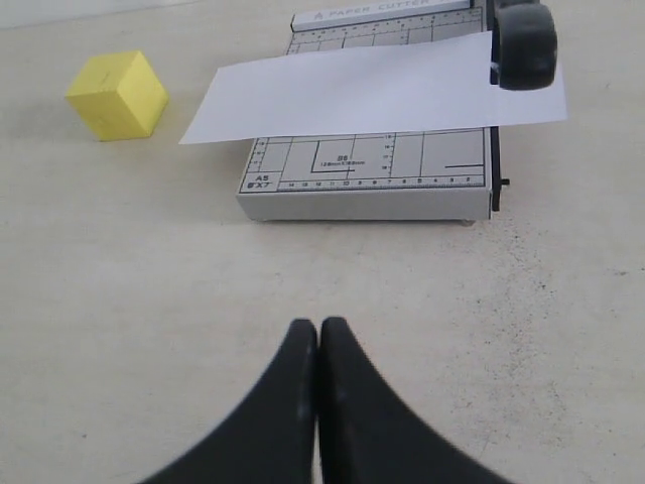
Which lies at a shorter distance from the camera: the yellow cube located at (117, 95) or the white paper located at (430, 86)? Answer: Going with the white paper.
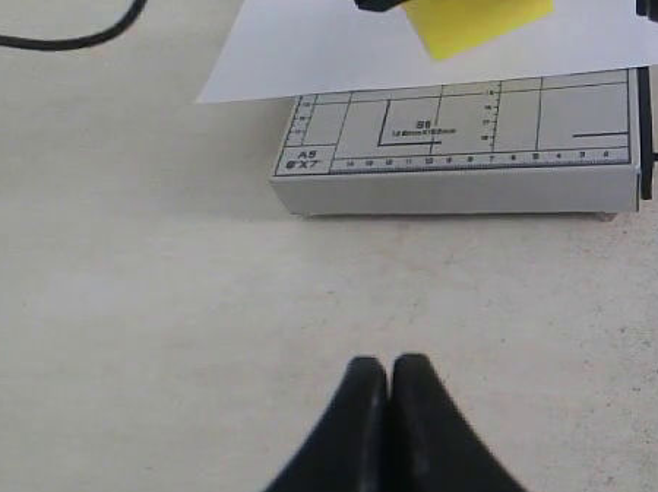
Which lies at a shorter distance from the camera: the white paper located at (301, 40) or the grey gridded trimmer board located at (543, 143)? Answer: Going with the grey gridded trimmer board.
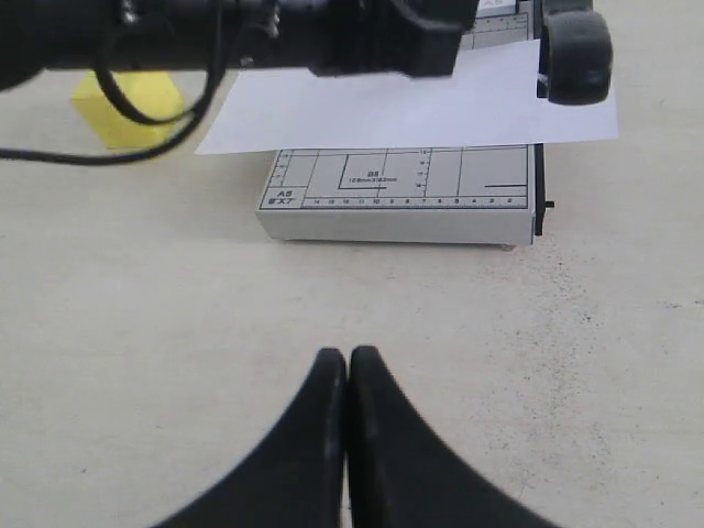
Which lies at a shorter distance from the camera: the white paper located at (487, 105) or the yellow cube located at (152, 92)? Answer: Going with the white paper.
